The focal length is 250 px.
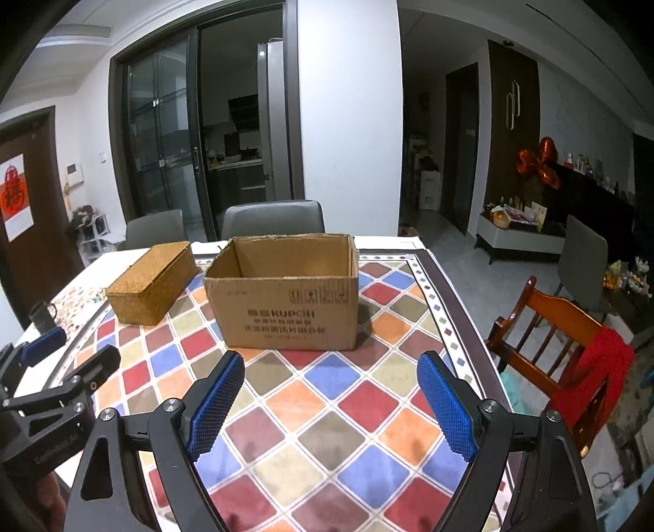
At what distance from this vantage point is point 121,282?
45.9 cm

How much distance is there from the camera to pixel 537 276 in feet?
6.244

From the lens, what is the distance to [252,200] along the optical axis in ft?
11.174

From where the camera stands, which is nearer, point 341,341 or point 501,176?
point 341,341

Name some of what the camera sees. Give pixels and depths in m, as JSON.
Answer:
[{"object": "cardboard box", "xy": [281, 303], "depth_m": 0.359}]

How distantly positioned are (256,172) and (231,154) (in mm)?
668

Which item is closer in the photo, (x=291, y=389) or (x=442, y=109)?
(x=291, y=389)

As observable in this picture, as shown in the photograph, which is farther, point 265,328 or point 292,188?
point 292,188

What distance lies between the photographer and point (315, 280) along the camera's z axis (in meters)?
0.335

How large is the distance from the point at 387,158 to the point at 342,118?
14.02 inches

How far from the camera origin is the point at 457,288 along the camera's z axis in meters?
1.794

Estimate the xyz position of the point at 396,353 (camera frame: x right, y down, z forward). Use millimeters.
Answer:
(111, 122, 408)

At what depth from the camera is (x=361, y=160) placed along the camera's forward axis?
1.361 metres

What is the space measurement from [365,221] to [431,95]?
2951 mm

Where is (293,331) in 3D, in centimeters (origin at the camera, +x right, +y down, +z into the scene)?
(-6.0, 7.8, 39.1)

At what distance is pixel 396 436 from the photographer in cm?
28.3

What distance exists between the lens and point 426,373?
0.105 m

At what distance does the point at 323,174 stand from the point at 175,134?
1.160 metres
